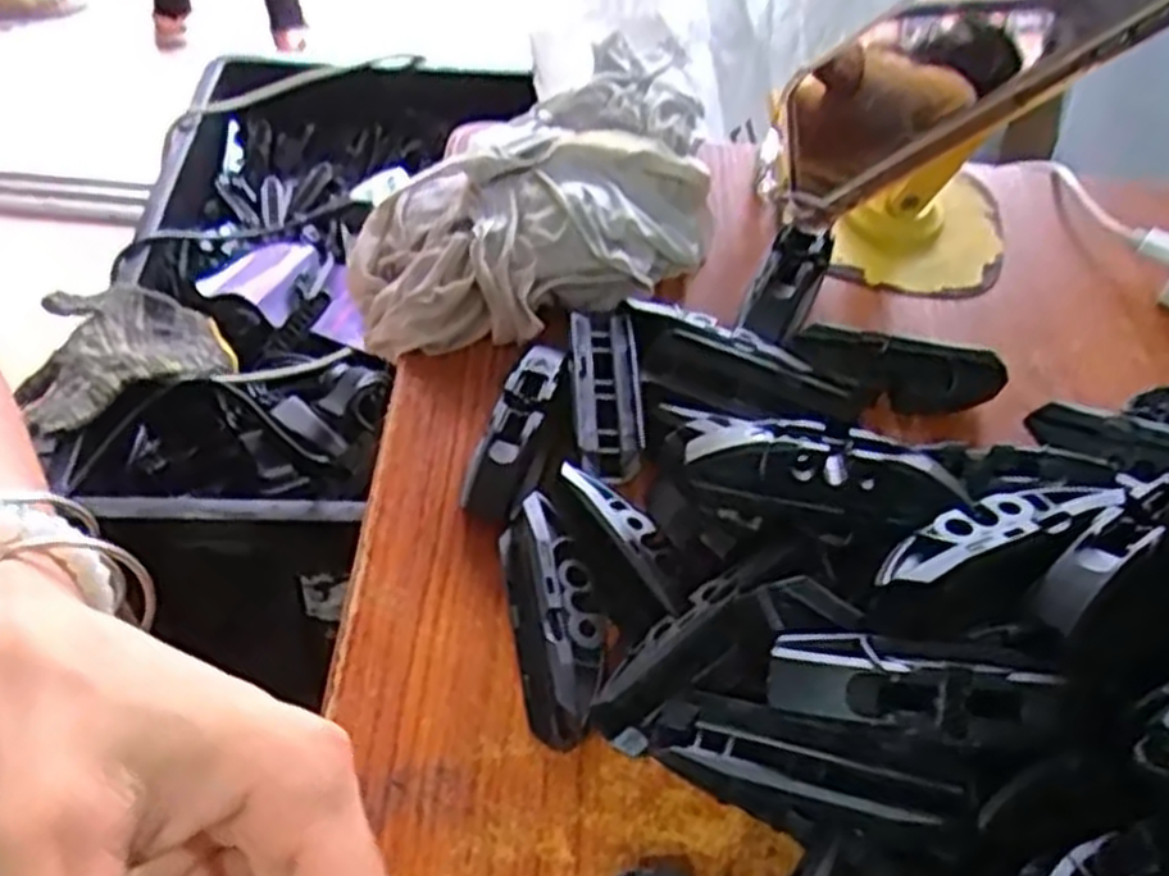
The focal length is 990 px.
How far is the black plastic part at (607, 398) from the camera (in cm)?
32.4
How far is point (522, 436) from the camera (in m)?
0.307
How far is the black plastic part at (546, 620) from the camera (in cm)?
27.3
